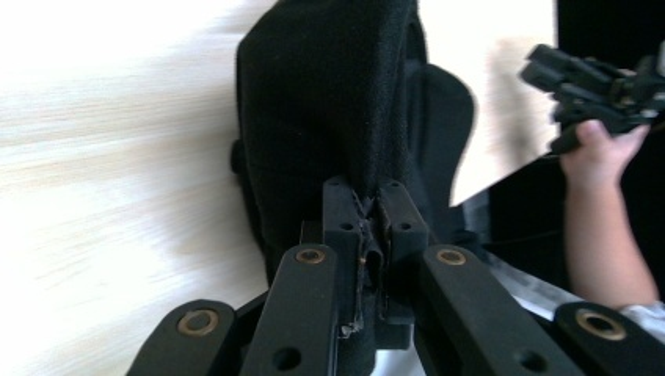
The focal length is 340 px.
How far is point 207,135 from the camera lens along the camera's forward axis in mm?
216

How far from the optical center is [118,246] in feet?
0.62

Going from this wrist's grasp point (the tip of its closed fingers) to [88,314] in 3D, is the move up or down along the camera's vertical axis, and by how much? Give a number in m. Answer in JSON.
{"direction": "down", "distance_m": 0.060}

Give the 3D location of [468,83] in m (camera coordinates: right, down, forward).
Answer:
(0.163, -0.126, 0.408)

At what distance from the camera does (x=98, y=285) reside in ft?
0.60

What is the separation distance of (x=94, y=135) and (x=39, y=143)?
2.3cm

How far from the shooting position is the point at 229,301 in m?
0.23

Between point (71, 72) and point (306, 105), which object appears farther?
point (71, 72)

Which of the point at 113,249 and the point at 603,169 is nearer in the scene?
the point at 113,249

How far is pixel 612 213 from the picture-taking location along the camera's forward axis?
432 mm

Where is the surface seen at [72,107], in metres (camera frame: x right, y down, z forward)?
(-0.132, -0.041, 0.172)

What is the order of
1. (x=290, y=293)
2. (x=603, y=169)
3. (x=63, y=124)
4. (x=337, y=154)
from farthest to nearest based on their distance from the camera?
1. (x=603, y=169)
2. (x=63, y=124)
3. (x=337, y=154)
4. (x=290, y=293)

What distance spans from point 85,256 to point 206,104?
10.8 cm

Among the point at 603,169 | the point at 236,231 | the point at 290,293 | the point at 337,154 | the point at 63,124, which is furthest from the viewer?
the point at 603,169

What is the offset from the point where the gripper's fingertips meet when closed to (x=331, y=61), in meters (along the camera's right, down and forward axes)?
(-0.010, -0.050, 0.002)

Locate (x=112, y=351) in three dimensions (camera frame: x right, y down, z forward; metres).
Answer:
(-0.124, 0.092, 0.189)

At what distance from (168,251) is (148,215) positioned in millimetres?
25

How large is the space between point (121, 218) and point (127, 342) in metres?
0.07

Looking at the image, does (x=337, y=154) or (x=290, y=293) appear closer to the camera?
(x=290, y=293)

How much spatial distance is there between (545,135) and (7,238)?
0.68 m

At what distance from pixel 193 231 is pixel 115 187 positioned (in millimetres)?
51

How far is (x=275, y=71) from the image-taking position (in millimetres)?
133

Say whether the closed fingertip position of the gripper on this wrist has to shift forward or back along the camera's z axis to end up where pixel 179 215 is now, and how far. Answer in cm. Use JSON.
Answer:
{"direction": "forward", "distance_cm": 9.4}

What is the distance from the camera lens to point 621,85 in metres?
0.37

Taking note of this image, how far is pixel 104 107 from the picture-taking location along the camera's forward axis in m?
0.18

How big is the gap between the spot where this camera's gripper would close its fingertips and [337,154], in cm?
2.5

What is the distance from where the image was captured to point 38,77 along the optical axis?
0.533 ft
